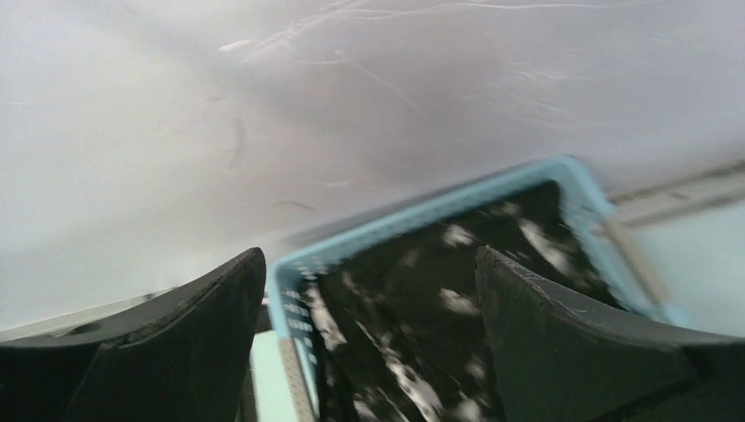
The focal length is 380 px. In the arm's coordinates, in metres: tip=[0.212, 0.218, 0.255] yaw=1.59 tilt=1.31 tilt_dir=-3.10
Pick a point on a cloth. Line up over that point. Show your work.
Cloth: at (404, 369)
Going straight down, the gripper lands at: (384, 327)
Offset right in the picture ~ 0.016 m
Offset up in the picture ~ -0.034 m
Picture right, in the arm's axes = (cos(yaw), sin(yaw)) = (cos(1.59), sin(1.59)) = (-0.019, 1.000)
Picture up, in the arm's axes = (-sin(yaw), cos(yaw)) = (-1.000, -0.019)
Move = offset right * picture right + offset up * picture up = 0.016 * (-0.019, 1.000) + (-0.034) * (-1.000, -0.019) = (0.034, 0.017) m
Goal = tip + move = (0.212, 0.218) + (0.034, 0.017) = (0.246, 0.235) m
Length of the move = sqrt(0.034**2 + 0.017**2) = 0.038 m
Lined up already (within 0.02 m)? 0.038 >= 0.02, so no
